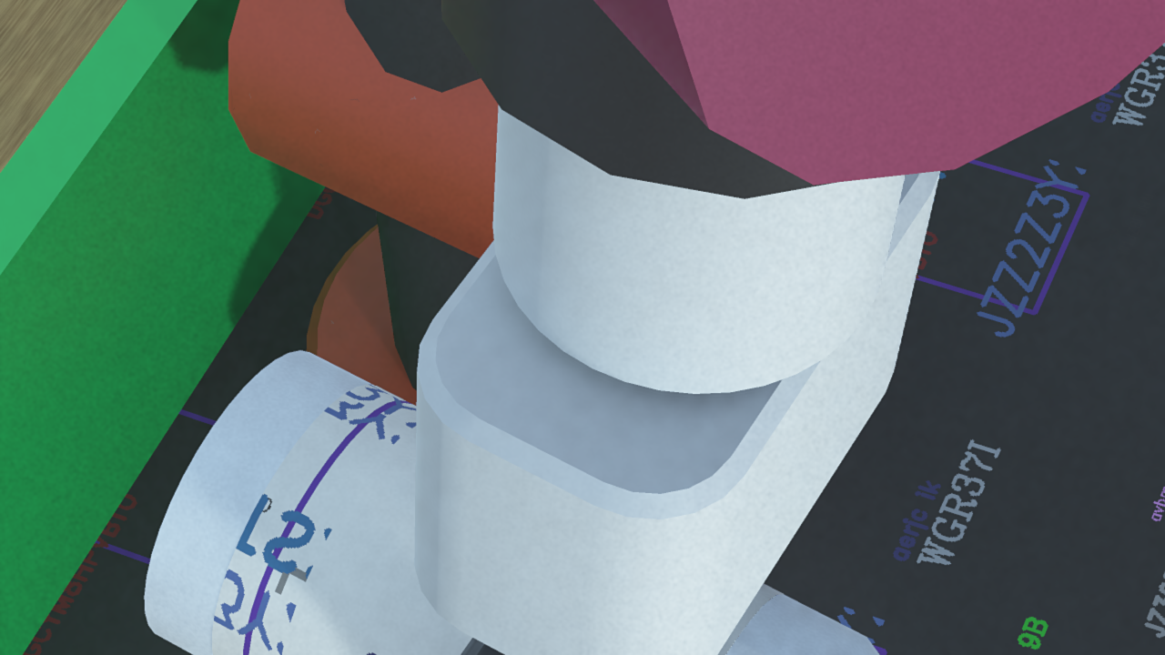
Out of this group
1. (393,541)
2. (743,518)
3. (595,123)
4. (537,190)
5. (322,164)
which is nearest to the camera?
(595,123)

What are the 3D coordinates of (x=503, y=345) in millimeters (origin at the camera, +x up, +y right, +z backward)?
(-3, -11, -435)

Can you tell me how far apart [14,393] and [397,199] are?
0.130 metres

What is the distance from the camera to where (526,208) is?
417 millimetres

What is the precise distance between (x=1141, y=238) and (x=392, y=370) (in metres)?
0.264

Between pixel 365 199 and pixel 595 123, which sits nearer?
pixel 595 123

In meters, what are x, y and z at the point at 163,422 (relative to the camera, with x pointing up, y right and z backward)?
(-0.031, -0.137, -0.994)

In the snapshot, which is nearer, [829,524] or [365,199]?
[365,199]

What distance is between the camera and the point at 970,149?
1.141 ft

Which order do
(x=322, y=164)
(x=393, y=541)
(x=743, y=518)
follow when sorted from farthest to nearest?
(x=322, y=164)
(x=393, y=541)
(x=743, y=518)

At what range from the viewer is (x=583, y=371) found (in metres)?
0.433

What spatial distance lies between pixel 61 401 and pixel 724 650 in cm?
43.1

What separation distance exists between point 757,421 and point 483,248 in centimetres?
43.1

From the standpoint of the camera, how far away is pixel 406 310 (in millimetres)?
930

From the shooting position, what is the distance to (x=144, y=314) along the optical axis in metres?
0.956

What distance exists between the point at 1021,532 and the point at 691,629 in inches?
20.63

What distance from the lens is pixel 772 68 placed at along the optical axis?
0.316 metres

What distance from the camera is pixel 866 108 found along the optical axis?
331 mm

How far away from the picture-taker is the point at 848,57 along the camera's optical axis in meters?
0.322

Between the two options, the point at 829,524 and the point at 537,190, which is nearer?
the point at 537,190

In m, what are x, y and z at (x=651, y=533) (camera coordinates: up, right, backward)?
(-0.029, 0.010, -0.425)

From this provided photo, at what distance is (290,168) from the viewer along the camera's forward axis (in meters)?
0.888

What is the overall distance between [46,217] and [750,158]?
53.3 centimetres
